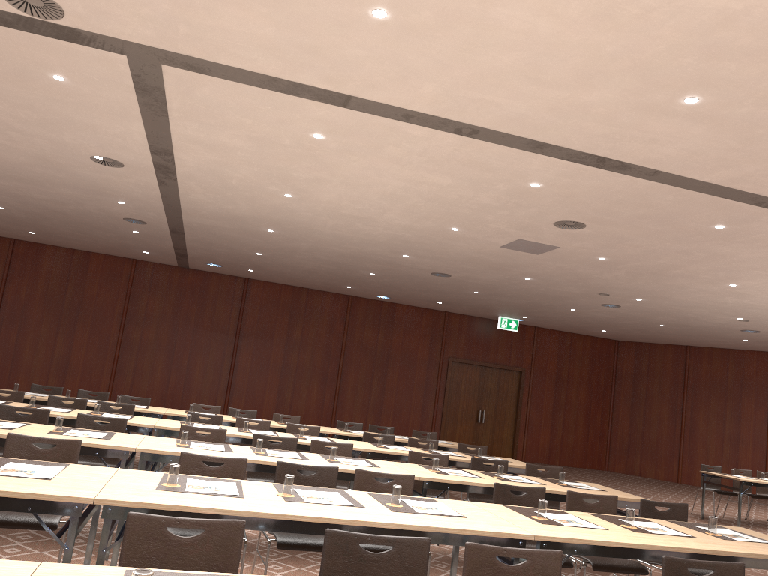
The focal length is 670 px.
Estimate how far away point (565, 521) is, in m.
4.30
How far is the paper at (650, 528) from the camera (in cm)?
446.0
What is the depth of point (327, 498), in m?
3.92
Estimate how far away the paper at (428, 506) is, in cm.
407.2
